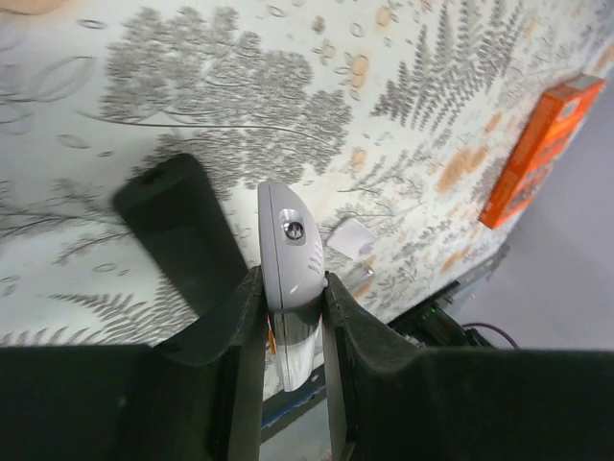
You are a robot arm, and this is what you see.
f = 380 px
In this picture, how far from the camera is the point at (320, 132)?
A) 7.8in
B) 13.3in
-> A
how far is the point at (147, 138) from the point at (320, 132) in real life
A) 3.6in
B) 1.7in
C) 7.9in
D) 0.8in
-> A
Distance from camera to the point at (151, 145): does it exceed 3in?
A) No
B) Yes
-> B
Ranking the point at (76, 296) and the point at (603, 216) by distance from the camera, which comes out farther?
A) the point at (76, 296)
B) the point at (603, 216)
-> B
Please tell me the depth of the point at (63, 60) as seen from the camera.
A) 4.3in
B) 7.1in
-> A
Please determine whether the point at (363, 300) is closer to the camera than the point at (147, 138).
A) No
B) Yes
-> A
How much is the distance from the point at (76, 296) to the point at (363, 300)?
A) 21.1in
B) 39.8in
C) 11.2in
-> C
